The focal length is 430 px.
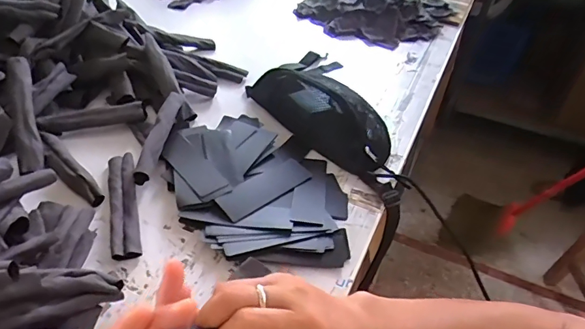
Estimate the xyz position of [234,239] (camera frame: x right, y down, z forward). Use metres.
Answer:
(-0.072, 0.093, 0.542)

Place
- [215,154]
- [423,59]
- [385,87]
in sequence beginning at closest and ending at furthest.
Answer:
[215,154]
[385,87]
[423,59]

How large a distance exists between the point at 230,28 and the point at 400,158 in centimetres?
72.3

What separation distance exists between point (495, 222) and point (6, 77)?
1454mm

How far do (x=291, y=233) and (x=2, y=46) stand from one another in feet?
1.97

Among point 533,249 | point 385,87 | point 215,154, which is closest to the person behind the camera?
point 215,154

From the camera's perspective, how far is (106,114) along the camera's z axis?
0.70m

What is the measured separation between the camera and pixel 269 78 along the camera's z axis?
2.527 feet

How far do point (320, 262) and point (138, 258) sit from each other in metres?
0.22

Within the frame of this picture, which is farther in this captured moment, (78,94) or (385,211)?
(78,94)

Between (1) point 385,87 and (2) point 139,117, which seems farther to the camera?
(1) point 385,87

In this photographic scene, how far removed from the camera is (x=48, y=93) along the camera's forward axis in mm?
685

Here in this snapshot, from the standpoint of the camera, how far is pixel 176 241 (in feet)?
1.83

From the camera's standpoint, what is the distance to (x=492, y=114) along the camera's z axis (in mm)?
2097

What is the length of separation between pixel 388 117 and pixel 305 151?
190 millimetres

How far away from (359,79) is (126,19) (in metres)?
0.49

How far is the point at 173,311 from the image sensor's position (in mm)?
257

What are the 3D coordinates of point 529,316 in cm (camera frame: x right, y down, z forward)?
(21.7, 13.9, 39.6)

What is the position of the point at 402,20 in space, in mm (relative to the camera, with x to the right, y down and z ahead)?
(264, -346, 1042)

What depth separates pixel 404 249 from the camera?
1453 millimetres

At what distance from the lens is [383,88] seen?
2.830 ft

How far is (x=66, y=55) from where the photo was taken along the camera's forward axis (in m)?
0.77

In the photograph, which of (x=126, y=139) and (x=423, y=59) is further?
(x=423, y=59)
